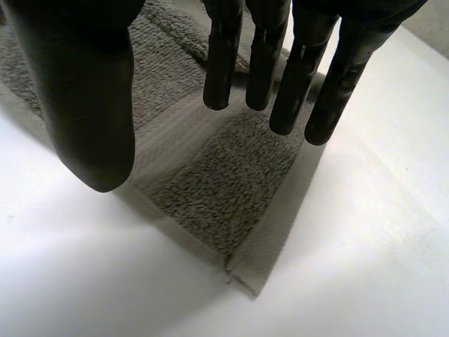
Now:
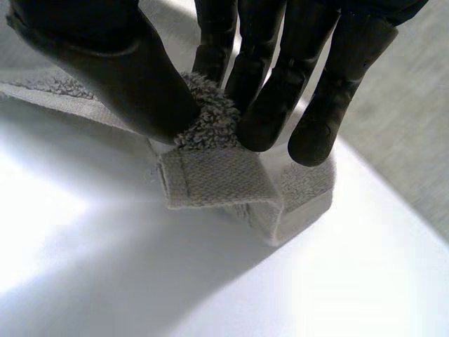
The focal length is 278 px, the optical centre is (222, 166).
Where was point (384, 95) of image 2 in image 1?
out of view
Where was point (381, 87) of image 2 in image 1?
out of view
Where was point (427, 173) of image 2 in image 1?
out of view
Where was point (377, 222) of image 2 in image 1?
out of view
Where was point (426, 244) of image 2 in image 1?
out of view
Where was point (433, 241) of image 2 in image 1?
out of view
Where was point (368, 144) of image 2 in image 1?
out of view
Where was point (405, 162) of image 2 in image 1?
out of view
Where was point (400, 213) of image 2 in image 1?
out of view
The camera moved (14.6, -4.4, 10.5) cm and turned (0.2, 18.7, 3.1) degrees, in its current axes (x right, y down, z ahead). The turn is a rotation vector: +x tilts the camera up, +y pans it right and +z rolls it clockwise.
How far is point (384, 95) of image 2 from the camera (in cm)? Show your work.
Same point in image 1: out of view, so can't triangulate
Depth by eye ≈ 51.8 cm
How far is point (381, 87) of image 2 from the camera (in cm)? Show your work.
Same point in image 1: out of view, so can't triangulate
Depth by eye ≈ 51.7 cm
